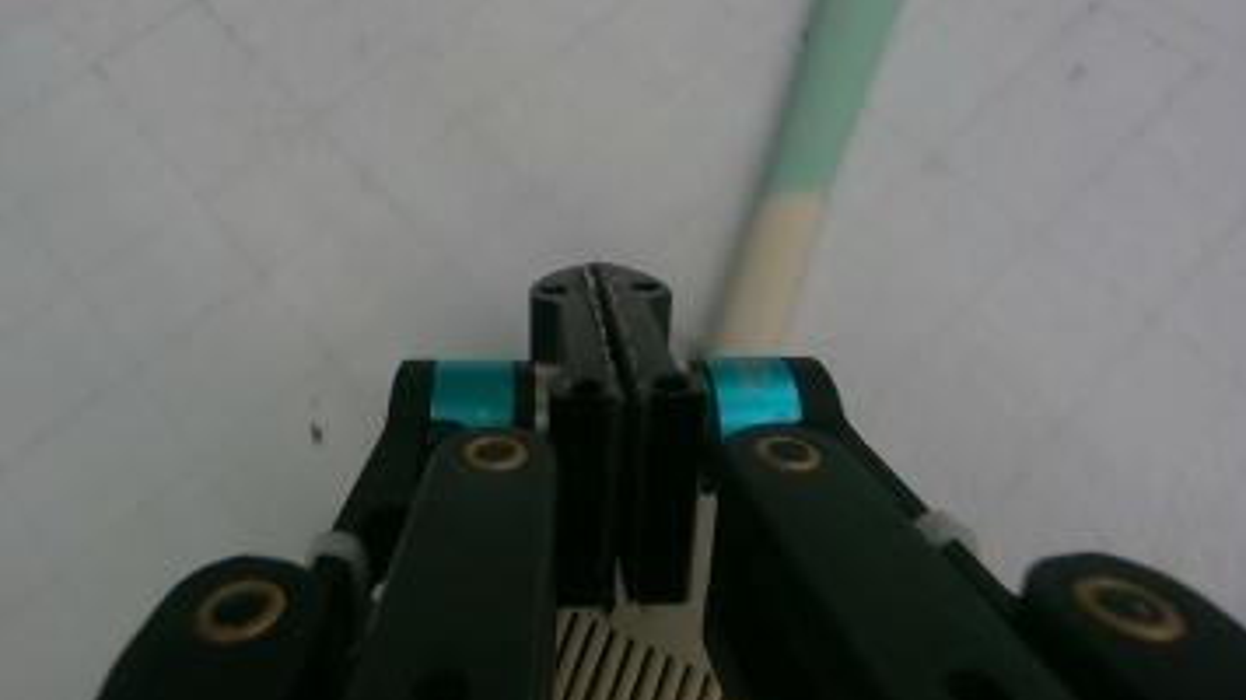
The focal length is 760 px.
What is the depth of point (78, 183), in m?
0.13
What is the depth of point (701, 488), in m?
0.08
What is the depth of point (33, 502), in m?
0.11
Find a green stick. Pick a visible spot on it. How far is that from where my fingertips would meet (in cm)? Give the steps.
Where the fingertips would meet: at (573, 348), depth ≈ 11.2 cm
Green stick: at (838, 64), depth ≈ 13.3 cm
Ahead = object depth - fingertip depth = 13.3 - 11.2 = 2.1 cm
Right of the fingertips ≈ 4.8 cm
Down from the fingertips ≈ -4.8 cm
Distance = √(ahead² + right² + down²) = √(2.1² + 4.8² + (-4.8)²) = 7.1 cm
